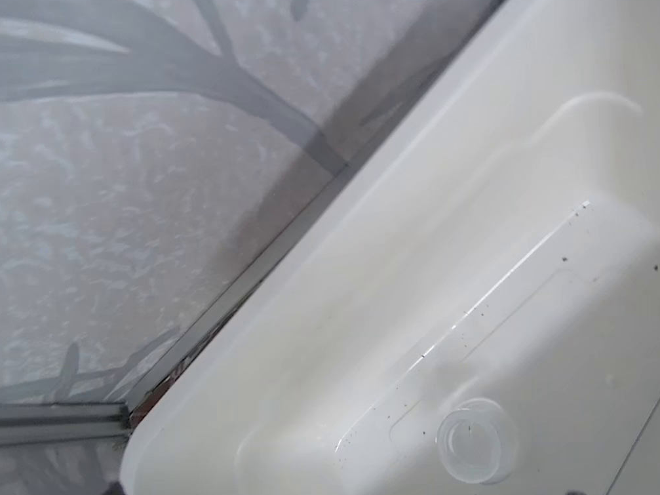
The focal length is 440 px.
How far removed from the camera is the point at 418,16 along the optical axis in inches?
14.55

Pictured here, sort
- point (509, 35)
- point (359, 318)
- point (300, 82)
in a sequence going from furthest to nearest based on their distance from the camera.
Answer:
point (300, 82) → point (359, 318) → point (509, 35)

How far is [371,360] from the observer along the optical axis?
0.310 metres

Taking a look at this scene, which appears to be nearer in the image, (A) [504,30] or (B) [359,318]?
(A) [504,30]

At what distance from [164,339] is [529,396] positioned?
384mm

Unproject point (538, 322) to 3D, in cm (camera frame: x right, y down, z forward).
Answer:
(14.3, 4.9, 29.7)

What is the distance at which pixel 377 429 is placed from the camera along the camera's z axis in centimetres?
34.1

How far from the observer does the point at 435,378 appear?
12.83 inches

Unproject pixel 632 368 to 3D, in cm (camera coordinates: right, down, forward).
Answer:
(18.6, 7.0, 26.3)

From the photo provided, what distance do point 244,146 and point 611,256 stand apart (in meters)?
0.284

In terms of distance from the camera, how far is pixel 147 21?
0.915ft

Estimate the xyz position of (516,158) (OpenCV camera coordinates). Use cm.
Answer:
(9.9, -4.3, 23.3)

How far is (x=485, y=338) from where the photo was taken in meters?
0.313

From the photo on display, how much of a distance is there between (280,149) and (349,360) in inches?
7.61

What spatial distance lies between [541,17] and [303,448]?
11.46 inches

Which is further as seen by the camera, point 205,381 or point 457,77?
point 205,381

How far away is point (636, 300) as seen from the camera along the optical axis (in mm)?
271

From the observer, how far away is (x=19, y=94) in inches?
10.66

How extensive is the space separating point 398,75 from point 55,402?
47.5 centimetres

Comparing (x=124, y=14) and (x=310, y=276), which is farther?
(x=124, y=14)

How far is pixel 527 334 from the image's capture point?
299 mm

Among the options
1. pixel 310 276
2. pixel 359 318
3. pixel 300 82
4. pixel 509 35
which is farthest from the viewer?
pixel 300 82

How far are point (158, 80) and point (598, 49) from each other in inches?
10.22
